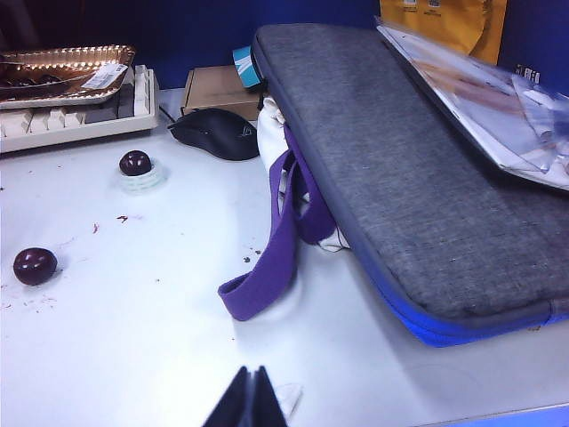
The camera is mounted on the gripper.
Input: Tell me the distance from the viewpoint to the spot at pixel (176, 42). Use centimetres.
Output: I'd say 64.8 cm.
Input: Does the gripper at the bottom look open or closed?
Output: Closed, or nearly so
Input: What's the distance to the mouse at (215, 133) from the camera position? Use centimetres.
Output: About 46.3 cm.
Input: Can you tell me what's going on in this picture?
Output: A dark gripper tip reaches over a white table holding two dark round fruits, a black computer mouse, a purple strap, a large grey padded case, and a gold tray resting on a keyboard.
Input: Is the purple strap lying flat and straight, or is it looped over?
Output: Looped over
